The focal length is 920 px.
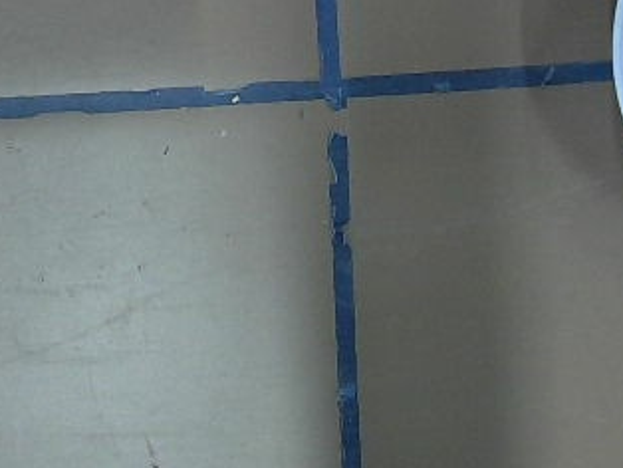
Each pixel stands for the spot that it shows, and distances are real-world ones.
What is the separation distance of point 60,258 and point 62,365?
2.23 inches

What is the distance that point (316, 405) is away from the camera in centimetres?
48.2

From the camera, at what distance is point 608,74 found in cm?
46.1

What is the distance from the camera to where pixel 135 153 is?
0.453 meters

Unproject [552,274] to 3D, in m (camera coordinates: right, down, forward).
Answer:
(0.124, 0.021, 0.478)

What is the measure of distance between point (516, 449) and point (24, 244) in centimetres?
27.9

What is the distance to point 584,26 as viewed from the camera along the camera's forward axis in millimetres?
456

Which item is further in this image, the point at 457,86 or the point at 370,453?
the point at 370,453

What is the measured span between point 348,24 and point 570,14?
10.8cm

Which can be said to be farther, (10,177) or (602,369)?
(602,369)

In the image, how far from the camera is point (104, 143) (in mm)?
451

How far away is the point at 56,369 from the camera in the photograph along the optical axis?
47.0cm

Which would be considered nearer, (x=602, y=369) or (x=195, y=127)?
(x=195, y=127)

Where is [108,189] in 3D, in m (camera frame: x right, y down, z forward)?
(-0.101, -0.022, 0.455)

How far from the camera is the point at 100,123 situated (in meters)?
0.449

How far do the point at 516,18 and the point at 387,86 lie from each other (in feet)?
0.229

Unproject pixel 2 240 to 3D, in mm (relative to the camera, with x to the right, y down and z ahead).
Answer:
(-155, 3, 456)

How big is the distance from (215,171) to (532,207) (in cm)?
16.1

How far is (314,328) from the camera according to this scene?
0.475m

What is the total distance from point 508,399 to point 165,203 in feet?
0.679

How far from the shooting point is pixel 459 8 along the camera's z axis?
0.450 metres
